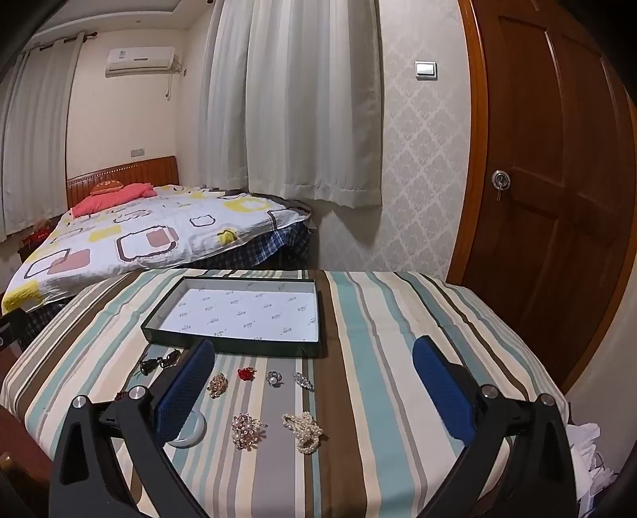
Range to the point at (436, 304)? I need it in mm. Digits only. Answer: 526
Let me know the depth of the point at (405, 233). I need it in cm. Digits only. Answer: 93.5
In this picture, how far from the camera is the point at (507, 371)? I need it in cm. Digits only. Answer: 31.4
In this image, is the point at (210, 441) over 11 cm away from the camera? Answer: Yes
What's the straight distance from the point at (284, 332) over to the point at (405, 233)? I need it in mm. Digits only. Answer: 712
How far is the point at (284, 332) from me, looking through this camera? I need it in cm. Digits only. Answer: 43.7
